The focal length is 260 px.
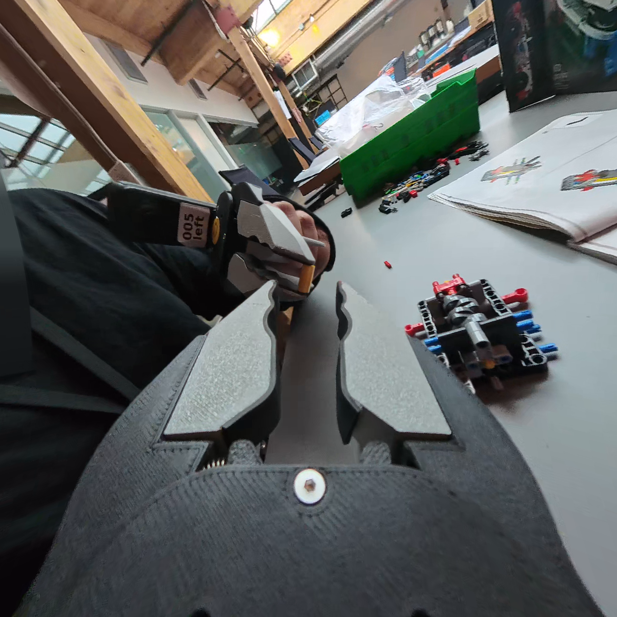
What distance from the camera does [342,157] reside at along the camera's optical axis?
2.062 feet

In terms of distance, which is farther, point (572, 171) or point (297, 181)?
point (297, 181)

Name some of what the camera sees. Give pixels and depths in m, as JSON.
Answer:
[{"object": "green bin", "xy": [414, 140], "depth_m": 0.533}, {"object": "open instruction booklet", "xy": [540, 187], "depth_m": 0.268}, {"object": "grey table", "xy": [417, 240], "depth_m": 0.337}, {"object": "short peg", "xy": [306, 279], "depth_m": 0.148}, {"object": "partly built lego model", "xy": [477, 328], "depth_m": 0.147}]

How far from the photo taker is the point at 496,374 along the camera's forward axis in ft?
0.521

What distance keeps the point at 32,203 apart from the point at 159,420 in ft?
1.234

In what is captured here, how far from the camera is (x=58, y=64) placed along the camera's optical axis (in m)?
0.741

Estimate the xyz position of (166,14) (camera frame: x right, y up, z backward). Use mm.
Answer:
(-1957, 4050, -3563)

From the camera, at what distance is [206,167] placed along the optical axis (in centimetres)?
429.6

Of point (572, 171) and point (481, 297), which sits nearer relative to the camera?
point (481, 297)

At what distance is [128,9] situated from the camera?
10.509 feet

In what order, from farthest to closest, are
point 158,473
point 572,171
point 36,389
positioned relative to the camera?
point 572,171, point 36,389, point 158,473

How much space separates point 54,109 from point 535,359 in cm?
129.4

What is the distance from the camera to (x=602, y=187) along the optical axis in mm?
215

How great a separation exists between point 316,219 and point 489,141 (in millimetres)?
413

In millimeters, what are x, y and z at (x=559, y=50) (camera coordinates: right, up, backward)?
(383, 393, -394)

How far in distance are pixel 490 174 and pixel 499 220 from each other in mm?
133

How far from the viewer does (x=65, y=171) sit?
3.261 metres

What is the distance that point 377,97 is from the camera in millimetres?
624
